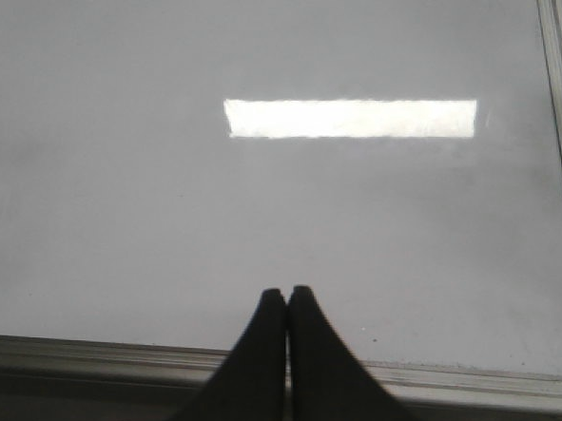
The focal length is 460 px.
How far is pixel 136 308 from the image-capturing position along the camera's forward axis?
0.925 ft

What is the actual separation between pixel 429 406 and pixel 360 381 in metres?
0.207

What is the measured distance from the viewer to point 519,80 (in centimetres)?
30.9

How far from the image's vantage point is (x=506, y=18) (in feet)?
1.063

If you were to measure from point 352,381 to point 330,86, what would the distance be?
0.270 m

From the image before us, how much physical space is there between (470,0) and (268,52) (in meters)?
0.149

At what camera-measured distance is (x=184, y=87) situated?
326mm

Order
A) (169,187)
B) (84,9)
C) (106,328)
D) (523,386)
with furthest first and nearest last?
1. (84,9)
2. (169,187)
3. (106,328)
4. (523,386)

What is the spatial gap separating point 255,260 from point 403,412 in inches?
8.74

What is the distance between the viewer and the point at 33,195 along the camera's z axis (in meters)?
0.308

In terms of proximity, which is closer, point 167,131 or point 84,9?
point 167,131

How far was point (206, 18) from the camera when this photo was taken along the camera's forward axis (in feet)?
1.119

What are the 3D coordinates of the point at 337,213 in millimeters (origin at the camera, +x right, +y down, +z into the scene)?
(35, 2, 292)

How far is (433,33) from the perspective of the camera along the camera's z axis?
1.066 feet

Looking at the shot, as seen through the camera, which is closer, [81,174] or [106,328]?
[106,328]

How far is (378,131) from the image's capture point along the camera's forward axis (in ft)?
1.005

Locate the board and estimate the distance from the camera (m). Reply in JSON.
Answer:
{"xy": [264, 215], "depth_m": 0.294}

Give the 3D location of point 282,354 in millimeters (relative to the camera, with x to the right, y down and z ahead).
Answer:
(0, 26, 85)
